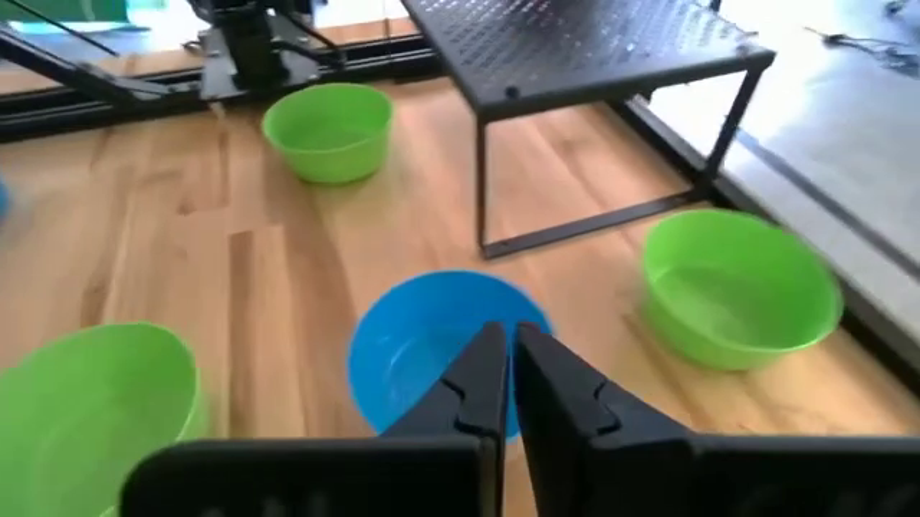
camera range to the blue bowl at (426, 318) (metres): 0.314
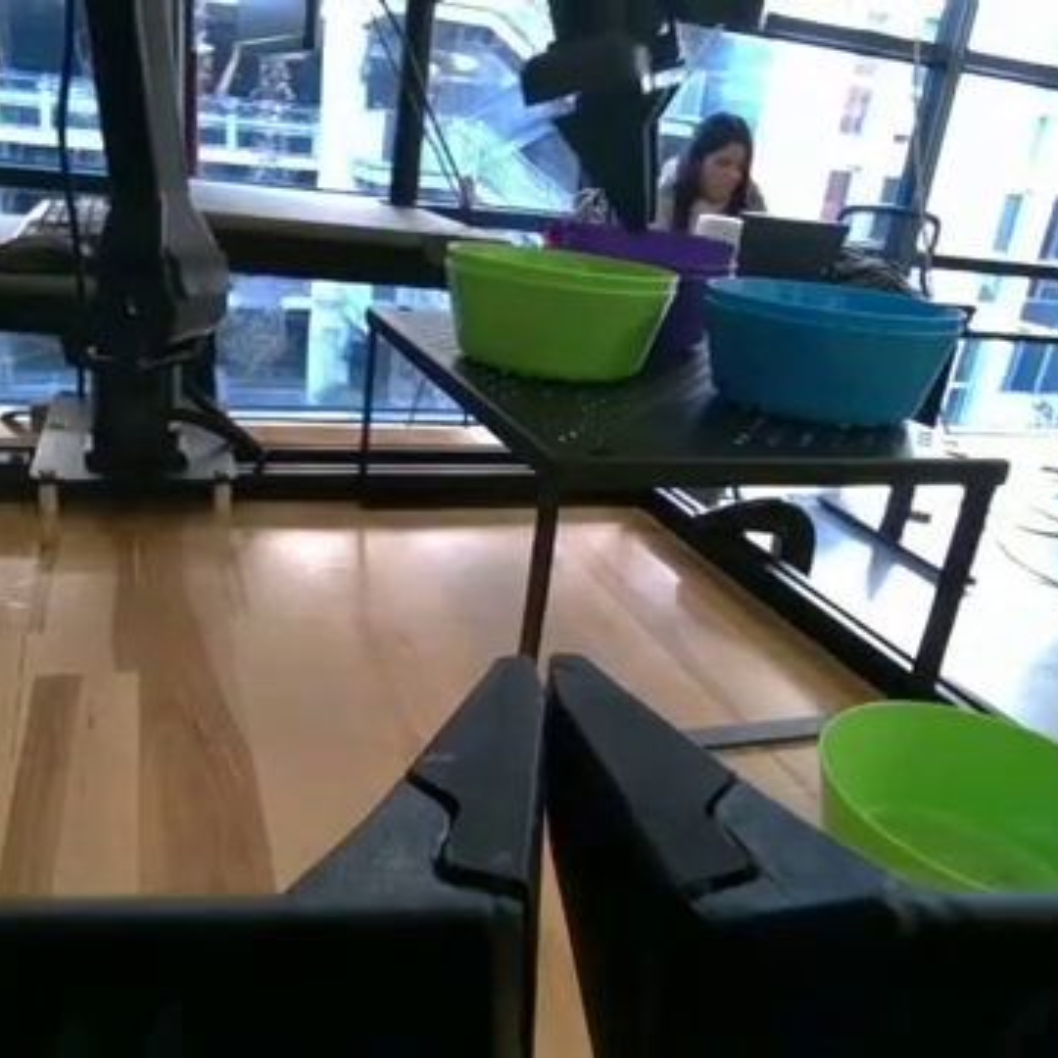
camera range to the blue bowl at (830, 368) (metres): 0.428
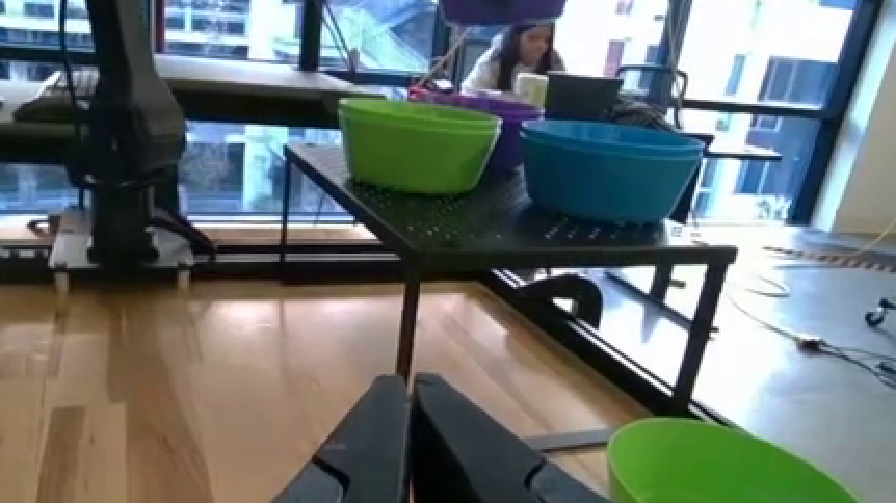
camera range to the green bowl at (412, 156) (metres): 0.458
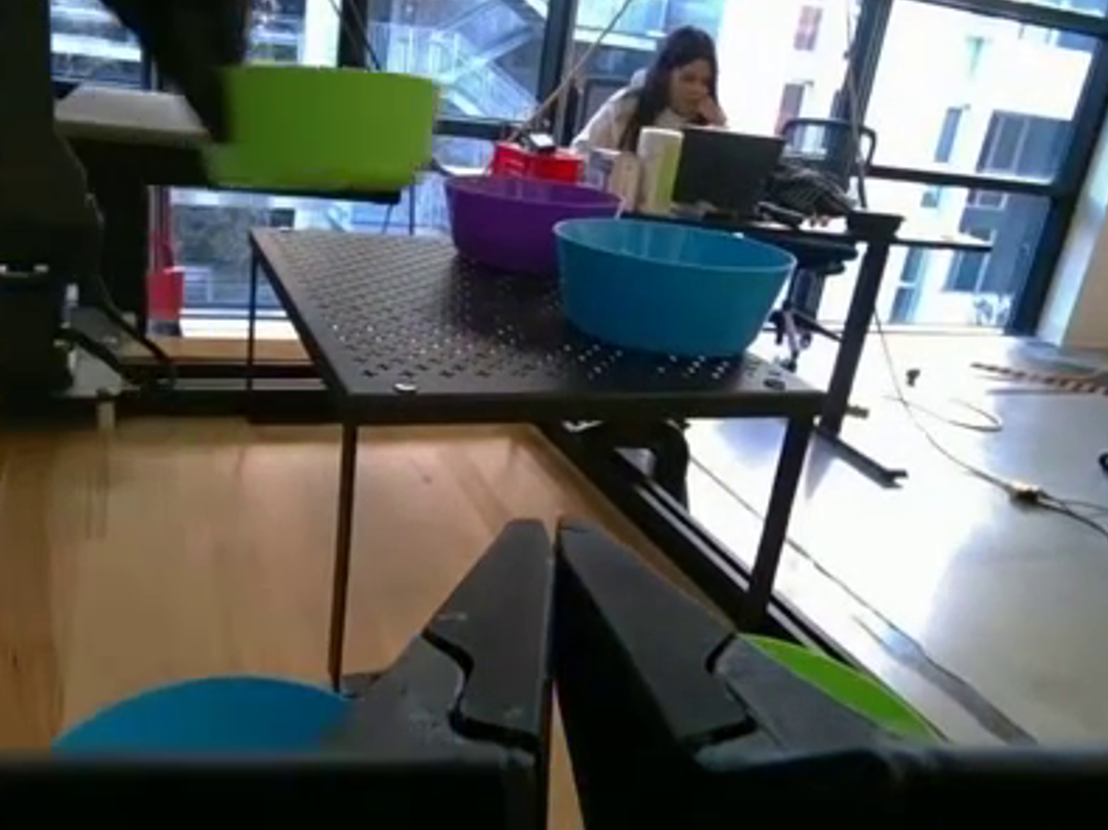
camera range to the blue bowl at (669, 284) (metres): 0.416
